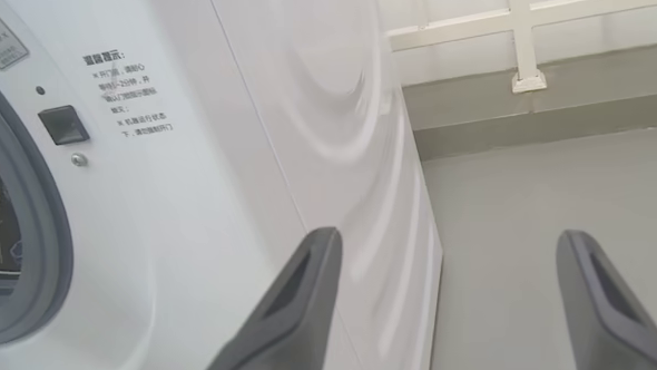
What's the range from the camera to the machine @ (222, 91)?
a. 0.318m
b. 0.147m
a. 0.318m

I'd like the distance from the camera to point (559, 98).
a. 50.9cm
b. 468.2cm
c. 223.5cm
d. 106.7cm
d. 106.7cm

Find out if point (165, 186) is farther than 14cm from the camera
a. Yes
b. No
a. Yes

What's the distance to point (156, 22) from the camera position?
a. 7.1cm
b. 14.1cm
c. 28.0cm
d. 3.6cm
c. 28.0cm

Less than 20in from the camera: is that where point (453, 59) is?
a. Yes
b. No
b. No

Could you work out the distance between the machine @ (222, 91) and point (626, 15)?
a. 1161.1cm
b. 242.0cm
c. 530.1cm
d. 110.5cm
d. 110.5cm

